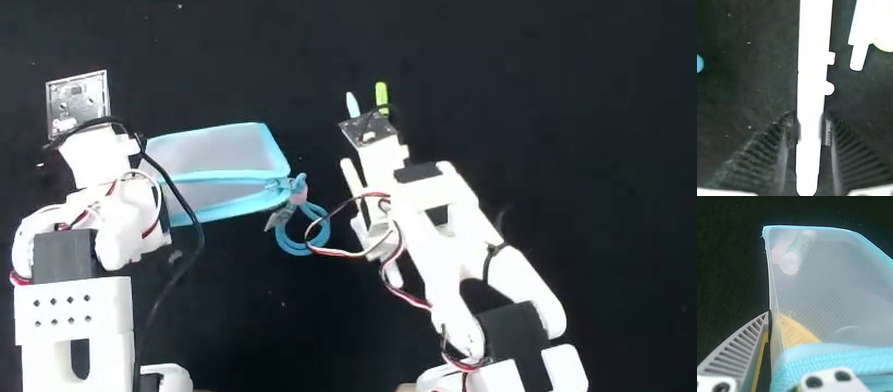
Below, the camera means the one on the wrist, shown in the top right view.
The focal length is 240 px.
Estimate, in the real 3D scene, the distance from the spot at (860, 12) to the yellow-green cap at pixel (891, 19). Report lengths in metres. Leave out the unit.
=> 0.014
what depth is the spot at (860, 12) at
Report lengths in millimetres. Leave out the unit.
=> 99
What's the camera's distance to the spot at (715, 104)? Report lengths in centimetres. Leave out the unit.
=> 13.3
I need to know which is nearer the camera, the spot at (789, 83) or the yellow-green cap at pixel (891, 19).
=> yellow-green cap at pixel (891, 19)
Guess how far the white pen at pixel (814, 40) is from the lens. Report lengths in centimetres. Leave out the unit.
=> 10.0
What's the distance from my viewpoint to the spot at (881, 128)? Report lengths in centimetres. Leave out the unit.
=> 12.6
